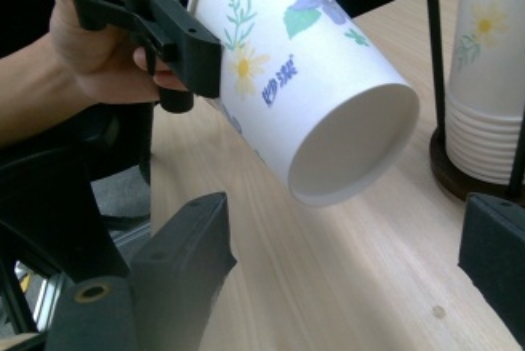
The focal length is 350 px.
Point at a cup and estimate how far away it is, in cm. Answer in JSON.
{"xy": [312, 103], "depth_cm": 10.2}
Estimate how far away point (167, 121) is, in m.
0.411
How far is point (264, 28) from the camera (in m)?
0.108
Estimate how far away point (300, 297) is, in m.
0.199
